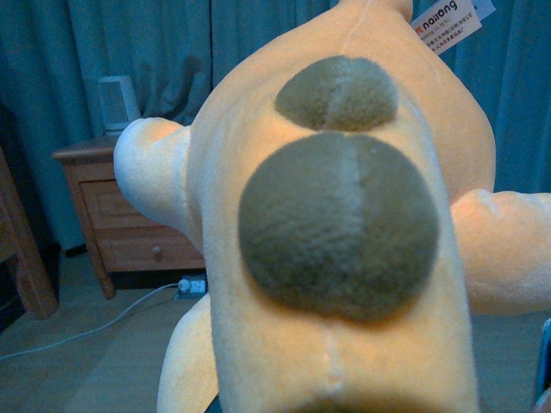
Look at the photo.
Estimate the true distance between the spot at 190,368 and the spot at 189,389. [centimeters]
approx. 0.6 centimeters
which one is more distant the spot at 189,389 or the spot at 88,309
the spot at 88,309
Need the closer of the spot at 190,368 and the spot at 171,293 to the camera.
the spot at 190,368
Find the distance between the spot at 487,181 and the spot at 232,72. [centimeters]
approx. 9.2 centimeters
what depth is the spot at 14,329 at
[centimeters]
approx. 98.8 centimeters
What's the z-distance of the spot at 232,72 from the camera, in centimeters?
approx. 11.2 centimeters
